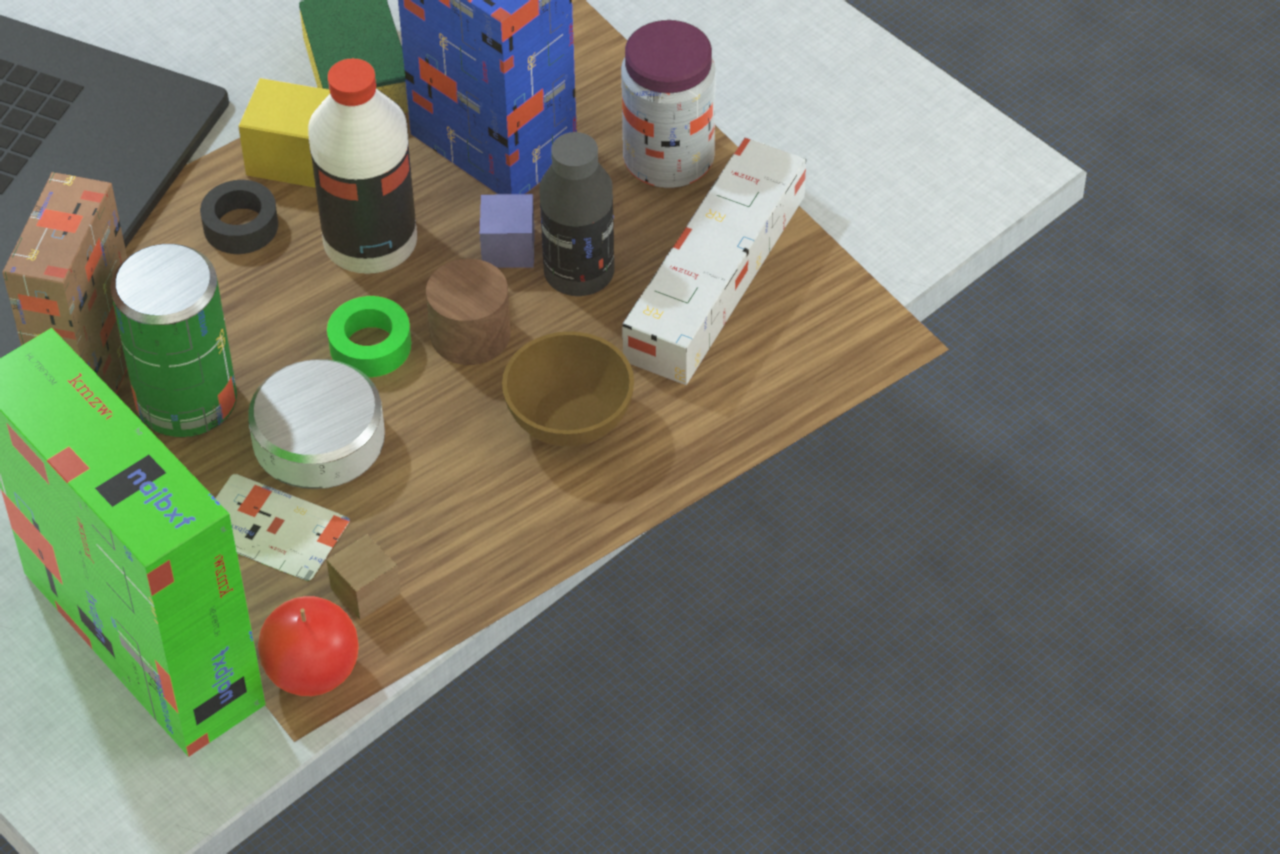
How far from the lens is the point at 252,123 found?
2121 mm

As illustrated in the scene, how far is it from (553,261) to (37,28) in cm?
44.4

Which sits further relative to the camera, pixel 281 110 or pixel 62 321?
pixel 281 110

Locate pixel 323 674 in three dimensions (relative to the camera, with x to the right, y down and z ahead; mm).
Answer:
(-189, 147, 1862)

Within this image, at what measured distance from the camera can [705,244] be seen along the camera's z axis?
2066 millimetres

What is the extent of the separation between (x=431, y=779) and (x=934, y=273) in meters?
0.836

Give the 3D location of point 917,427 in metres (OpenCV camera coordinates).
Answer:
(0.263, 0.000, 2.958)

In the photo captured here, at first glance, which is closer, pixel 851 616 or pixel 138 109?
pixel 138 109

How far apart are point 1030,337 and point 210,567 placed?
4.657ft

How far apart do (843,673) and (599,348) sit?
83.6 cm

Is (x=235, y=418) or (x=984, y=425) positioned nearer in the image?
(x=235, y=418)

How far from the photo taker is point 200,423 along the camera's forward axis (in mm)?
2007

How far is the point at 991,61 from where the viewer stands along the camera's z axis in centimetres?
325.6

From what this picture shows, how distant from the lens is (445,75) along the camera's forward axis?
2098 mm

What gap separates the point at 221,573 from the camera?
1.770m

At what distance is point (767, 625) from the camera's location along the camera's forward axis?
2819 mm

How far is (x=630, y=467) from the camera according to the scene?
200.1 centimetres
